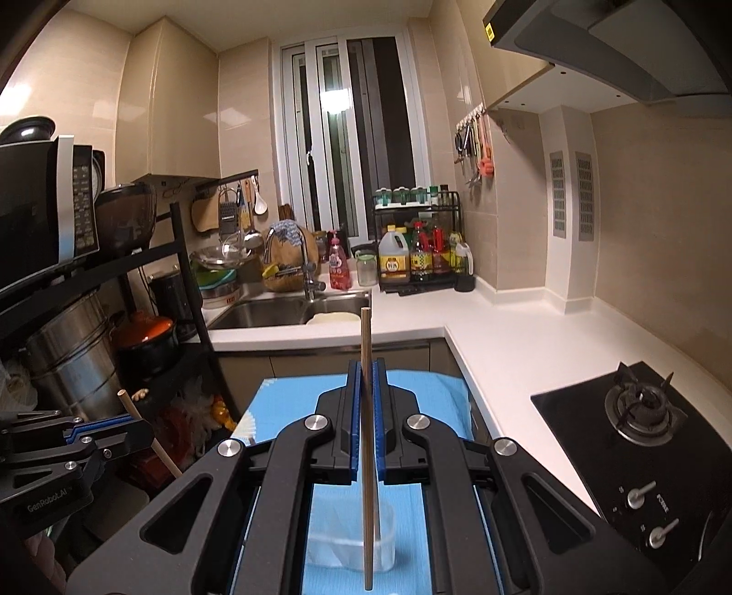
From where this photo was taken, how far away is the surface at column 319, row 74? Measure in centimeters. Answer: 113.4 cm
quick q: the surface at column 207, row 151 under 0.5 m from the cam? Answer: nope
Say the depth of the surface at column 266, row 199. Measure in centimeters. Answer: 126.6 cm
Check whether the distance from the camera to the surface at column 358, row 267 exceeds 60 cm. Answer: yep
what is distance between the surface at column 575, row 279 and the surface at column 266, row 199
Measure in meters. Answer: 1.367 m
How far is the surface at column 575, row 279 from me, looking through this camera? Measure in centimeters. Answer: 74.2 cm
